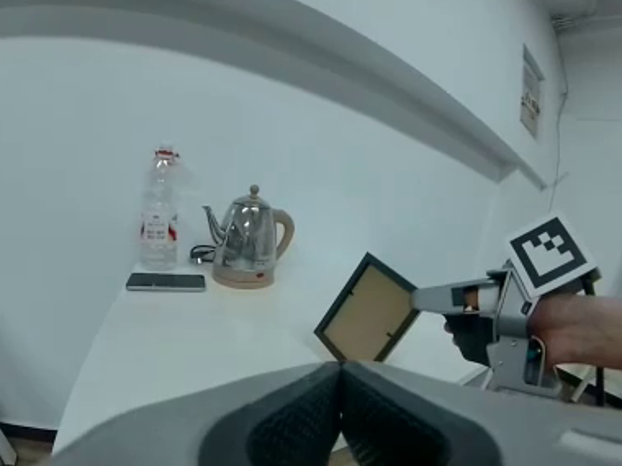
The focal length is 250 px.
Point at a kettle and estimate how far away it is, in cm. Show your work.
Pixel: (249, 249)
Edges: (246, 196), (258, 287)
Apparent size = √((258 − 246)² + (287 − 196)²) = 92 px
Actual size ≈ 21.9 cm
Depth = focal length × actual size / apparent size = 250 × 21.9 / 92 = 59.5 cm
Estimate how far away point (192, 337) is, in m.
0.343
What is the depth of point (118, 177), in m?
0.498
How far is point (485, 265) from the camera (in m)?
1.517
